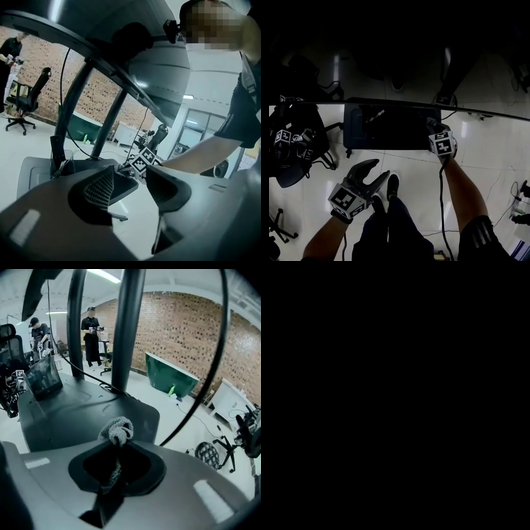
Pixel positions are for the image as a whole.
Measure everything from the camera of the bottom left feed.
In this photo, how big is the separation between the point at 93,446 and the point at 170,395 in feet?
5.54

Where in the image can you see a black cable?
(211, 371)

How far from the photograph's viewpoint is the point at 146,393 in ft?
4.91

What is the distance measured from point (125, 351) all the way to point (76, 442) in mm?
195

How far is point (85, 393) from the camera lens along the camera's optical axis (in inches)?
7.13

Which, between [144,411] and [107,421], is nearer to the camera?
[107,421]

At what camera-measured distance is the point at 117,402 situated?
0.17 m

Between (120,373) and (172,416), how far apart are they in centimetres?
120.7

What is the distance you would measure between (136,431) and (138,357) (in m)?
2.42

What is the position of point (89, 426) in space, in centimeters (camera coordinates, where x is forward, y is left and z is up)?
(11.7, 7.0, -4.7)

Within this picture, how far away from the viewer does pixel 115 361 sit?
168 millimetres

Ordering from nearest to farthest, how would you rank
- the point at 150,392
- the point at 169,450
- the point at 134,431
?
the point at 169,450
the point at 134,431
the point at 150,392

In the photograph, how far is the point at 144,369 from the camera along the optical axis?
223.8 centimetres

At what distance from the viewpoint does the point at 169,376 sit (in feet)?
4.64

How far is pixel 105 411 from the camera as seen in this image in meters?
0.15

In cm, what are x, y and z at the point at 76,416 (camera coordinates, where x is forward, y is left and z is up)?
(12.6, 10.4, -3.3)

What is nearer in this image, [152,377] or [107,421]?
[107,421]

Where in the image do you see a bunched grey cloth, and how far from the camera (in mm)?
(117, 428), 96 mm

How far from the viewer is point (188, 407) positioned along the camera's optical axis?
136.8 cm
